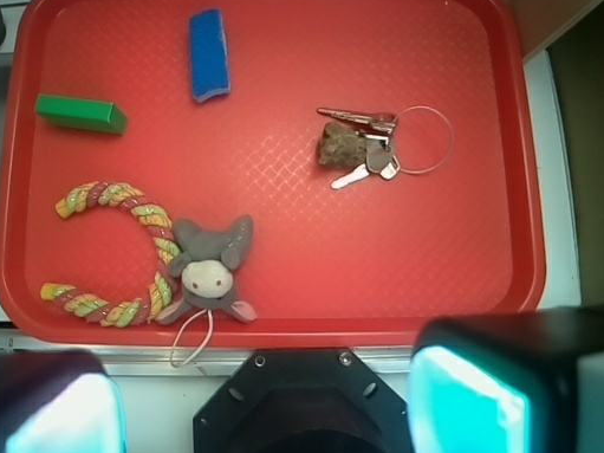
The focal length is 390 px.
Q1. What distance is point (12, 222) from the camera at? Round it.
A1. About 27 cm.

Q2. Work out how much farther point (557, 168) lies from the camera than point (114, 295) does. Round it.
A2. About 4 cm further away.

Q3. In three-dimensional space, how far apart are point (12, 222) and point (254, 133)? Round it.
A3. Looks like 19 cm.

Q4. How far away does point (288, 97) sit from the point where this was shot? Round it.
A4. Roughly 30 cm.

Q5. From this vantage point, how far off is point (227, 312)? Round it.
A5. It's 27 cm away.

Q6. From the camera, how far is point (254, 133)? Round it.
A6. The depth is 30 cm.

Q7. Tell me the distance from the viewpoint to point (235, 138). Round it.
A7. Approximately 29 cm.

